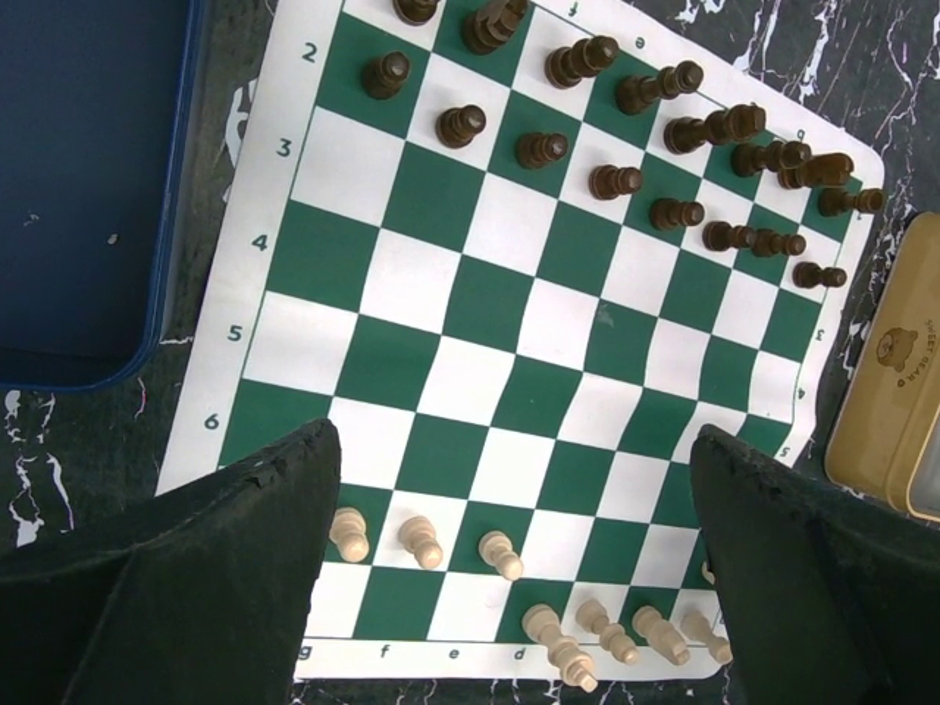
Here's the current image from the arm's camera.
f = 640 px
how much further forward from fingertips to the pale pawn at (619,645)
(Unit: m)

0.011 meters

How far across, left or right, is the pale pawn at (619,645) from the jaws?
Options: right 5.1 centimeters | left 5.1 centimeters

right 5.1 centimeters

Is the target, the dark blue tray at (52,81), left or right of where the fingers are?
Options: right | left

left

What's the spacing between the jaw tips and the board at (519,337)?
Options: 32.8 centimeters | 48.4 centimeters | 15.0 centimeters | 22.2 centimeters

15.0 centimeters

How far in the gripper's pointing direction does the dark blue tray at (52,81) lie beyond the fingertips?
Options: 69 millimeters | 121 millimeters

121 millimeters

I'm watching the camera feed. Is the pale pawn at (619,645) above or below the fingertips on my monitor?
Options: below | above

below

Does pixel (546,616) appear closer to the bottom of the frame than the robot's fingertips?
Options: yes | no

yes

